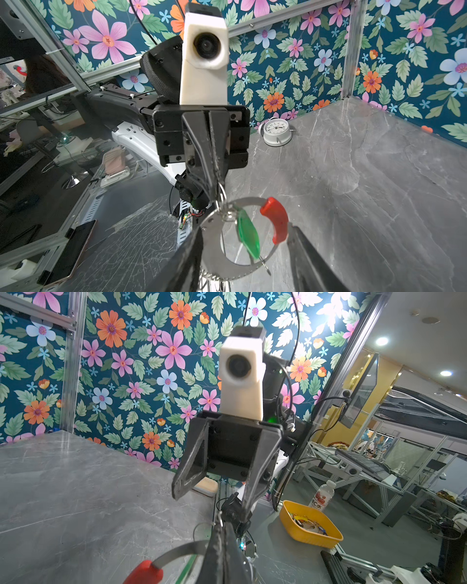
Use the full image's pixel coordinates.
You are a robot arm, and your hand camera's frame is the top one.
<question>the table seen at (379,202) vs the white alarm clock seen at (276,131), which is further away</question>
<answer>the white alarm clock</answer>
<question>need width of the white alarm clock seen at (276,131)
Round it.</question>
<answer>0.11 m</answer>
